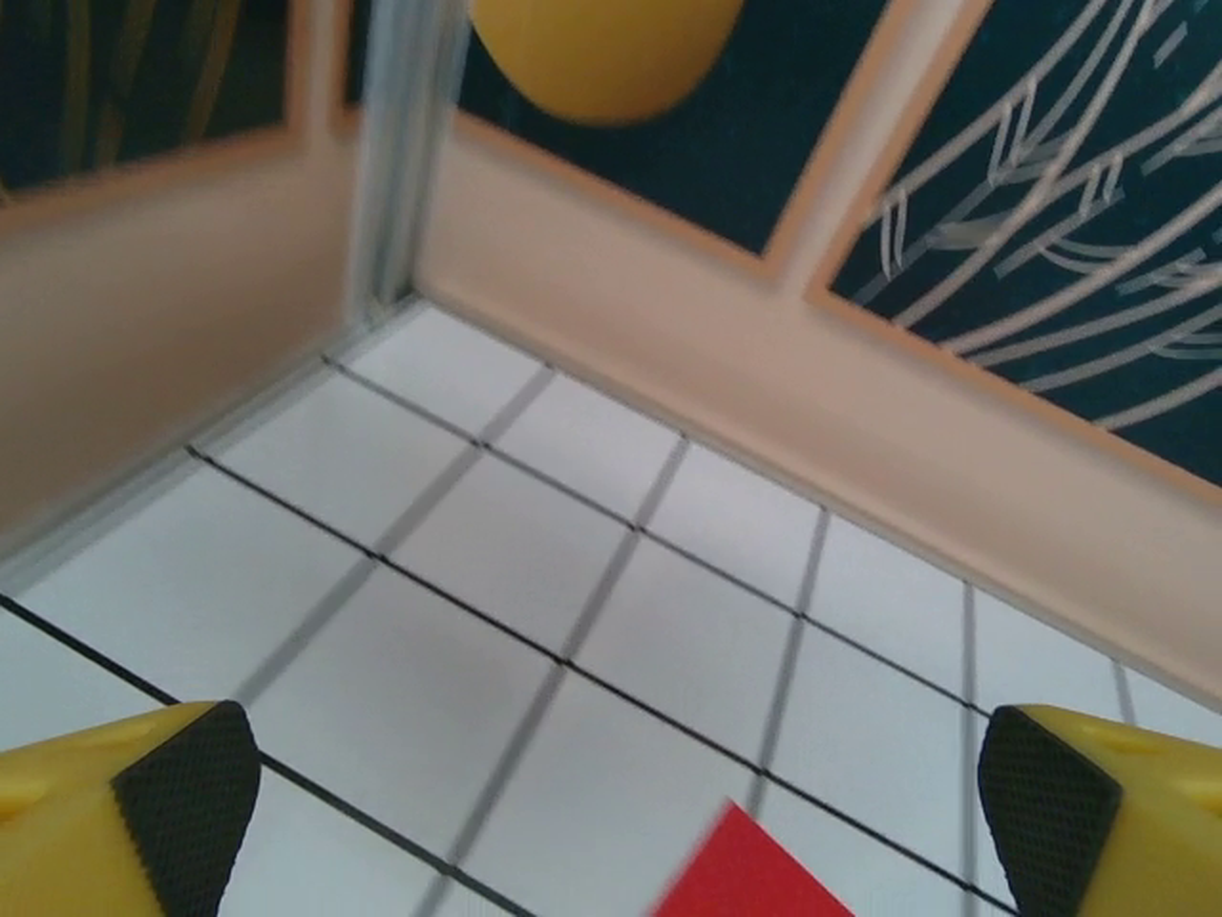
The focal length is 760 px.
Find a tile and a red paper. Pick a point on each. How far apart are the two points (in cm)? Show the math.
Tile: at (613, 797), depth: about 30.3 cm
Red paper: at (739, 877), depth: about 29.5 cm
Gap across the image: about 5.7 cm
Depth gap = 30.3 - 29.5 = 0.8 cm
Distance = sqrt(gap across the image^2 + depth gap^2) = sqrt(5.7^2 + 0.8^2) = 5.8 cm
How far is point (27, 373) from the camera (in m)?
0.304
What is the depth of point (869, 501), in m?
0.503
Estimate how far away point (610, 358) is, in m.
0.521
